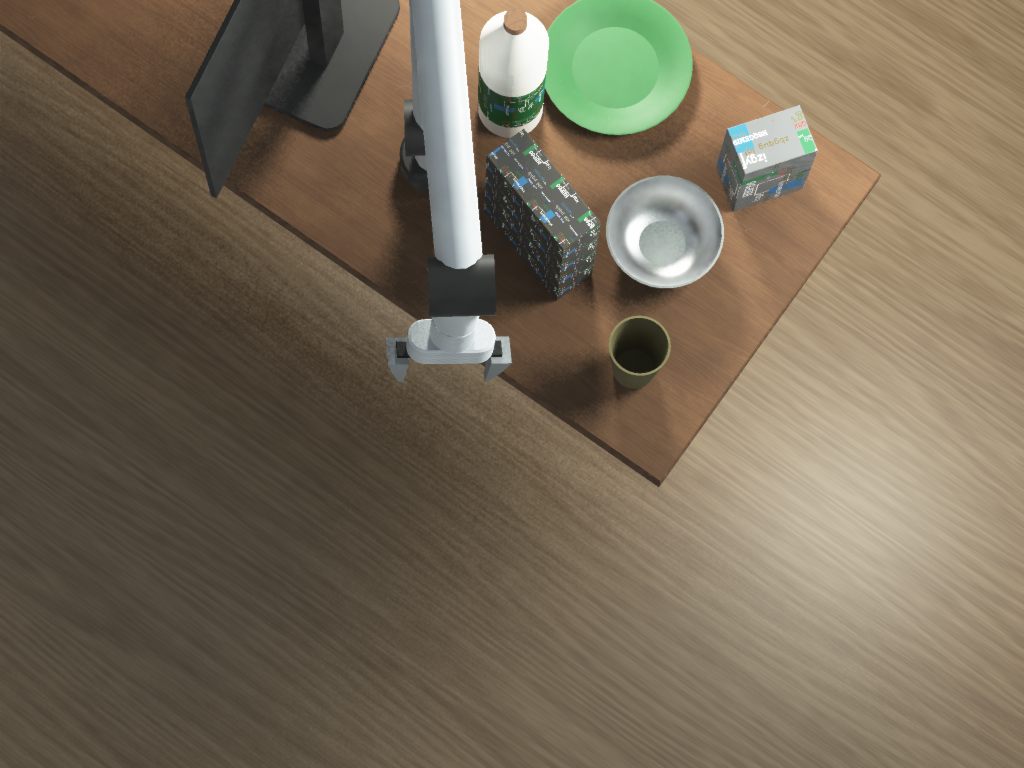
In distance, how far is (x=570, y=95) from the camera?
12.111 feet

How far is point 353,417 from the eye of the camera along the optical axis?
4.37 metres

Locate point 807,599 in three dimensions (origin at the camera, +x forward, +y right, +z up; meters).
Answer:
(4.310, 0.465, -0.339)

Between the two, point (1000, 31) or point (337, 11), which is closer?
point (337, 11)

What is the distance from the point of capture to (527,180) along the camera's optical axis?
3.43 meters

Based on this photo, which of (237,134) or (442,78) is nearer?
(442,78)

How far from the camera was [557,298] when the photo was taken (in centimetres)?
361.9

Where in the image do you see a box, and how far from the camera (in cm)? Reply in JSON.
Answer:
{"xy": [540, 214], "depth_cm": 342.2}

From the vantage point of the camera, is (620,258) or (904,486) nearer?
(620,258)

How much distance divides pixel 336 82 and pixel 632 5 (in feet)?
1.36

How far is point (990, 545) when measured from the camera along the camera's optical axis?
14.232 ft

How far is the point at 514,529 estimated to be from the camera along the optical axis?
170.39 inches

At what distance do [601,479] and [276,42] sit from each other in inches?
45.23

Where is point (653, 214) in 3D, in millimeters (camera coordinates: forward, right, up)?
(3657, 189, 226)

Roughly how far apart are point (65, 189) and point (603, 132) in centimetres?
115.8

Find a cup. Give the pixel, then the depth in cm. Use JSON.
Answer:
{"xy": [638, 350], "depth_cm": 361.0}

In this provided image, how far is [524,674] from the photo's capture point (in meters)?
4.27

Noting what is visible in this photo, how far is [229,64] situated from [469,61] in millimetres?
523

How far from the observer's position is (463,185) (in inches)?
127.85
